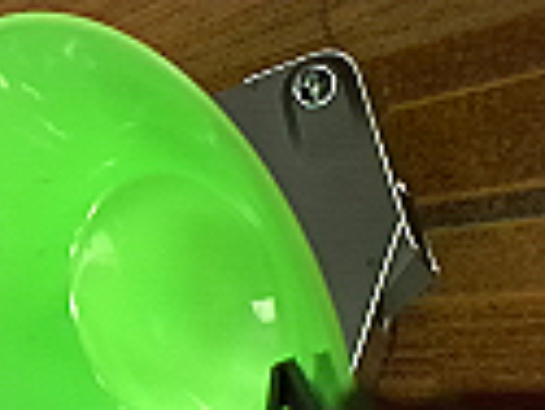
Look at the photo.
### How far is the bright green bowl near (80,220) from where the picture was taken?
It's about 17.8 cm away.

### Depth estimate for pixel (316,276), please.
It's 12.8 cm away.

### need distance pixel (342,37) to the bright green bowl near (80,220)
Close to 73.3 cm.

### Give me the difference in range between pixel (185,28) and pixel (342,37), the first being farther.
12.9 cm more distance.

